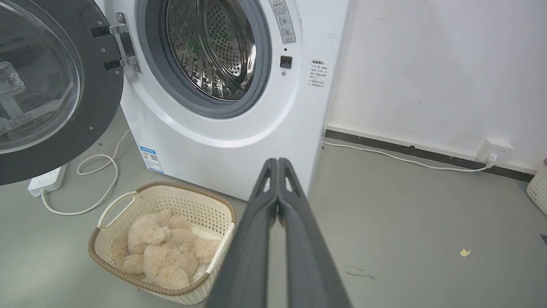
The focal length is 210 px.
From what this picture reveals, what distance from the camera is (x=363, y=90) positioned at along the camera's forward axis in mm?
881

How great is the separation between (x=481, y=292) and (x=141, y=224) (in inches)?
35.32

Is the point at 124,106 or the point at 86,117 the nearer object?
the point at 86,117

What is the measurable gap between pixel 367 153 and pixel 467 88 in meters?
0.43

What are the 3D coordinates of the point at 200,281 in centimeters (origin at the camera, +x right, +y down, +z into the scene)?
(-13.8, 24.7, 39.3)

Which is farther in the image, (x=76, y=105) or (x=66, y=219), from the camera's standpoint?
(x=66, y=219)

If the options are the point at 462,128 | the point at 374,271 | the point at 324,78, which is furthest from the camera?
the point at 462,128

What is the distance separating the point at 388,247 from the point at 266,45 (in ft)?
2.13

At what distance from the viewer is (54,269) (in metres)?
0.53

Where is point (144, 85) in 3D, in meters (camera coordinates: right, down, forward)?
(-0.356, -0.183, 0.577)

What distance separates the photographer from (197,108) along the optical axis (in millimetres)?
565

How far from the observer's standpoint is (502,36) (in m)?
0.64

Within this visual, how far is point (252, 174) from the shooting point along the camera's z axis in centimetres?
60.6

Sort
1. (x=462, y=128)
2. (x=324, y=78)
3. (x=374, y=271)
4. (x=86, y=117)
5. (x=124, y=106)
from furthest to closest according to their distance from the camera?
(x=462, y=128)
(x=124, y=106)
(x=374, y=271)
(x=86, y=117)
(x=324, y=78)

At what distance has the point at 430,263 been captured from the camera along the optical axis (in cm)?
58.2

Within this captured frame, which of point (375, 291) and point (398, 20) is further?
point (398, 20)

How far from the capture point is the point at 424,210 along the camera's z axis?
0.73 meters

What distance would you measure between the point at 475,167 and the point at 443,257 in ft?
1.75

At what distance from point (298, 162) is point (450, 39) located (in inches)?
27.66

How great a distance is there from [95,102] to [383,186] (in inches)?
37.62

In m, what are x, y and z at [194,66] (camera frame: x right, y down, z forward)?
(-0.213, -0.230, 0.568)

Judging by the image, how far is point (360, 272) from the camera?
56.3 centimetres

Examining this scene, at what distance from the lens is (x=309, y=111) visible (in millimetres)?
433
